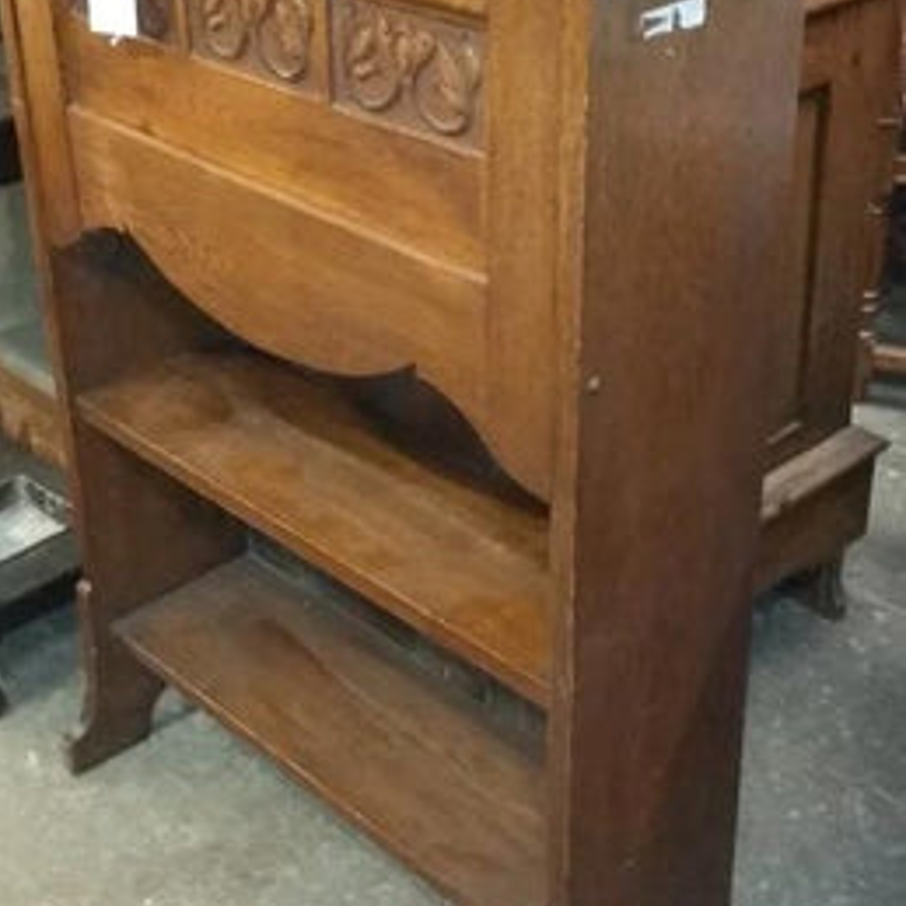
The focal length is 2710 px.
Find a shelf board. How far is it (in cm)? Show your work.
Location: (348, 501)
Endpoints: (131, 376), (547, 627)
Apparent span = √((547 - 131)² + (627 - 376)²) = 486 px
Actual span ≈ 49.8 cm
Distance = focal length × actual span / apparent span = 2710 × 49.8 / 486 = 277.7 cm
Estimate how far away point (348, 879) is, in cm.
304.6
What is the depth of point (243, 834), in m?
3.122
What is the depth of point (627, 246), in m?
2.241
